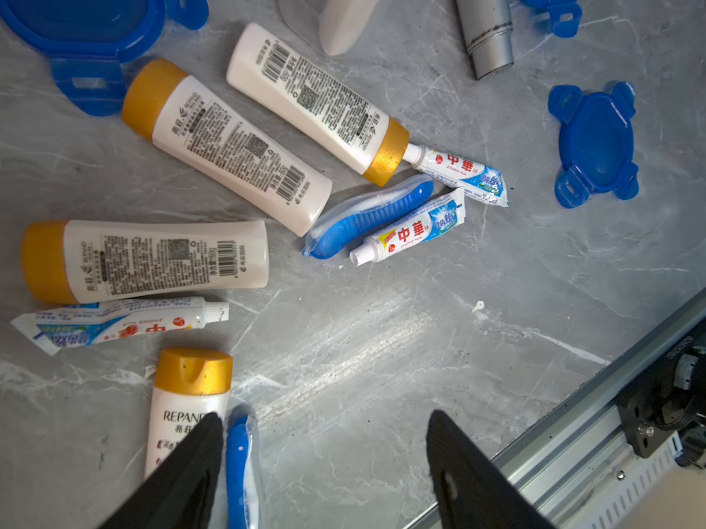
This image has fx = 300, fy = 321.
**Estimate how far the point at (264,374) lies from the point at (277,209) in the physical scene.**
10.4 centimeters

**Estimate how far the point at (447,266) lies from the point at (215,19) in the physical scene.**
23.0 centimeters

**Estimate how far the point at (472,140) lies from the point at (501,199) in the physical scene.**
5.1 centimeters

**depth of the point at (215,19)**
17.7 centimeters

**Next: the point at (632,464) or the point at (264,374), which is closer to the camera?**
The point at (264,374)

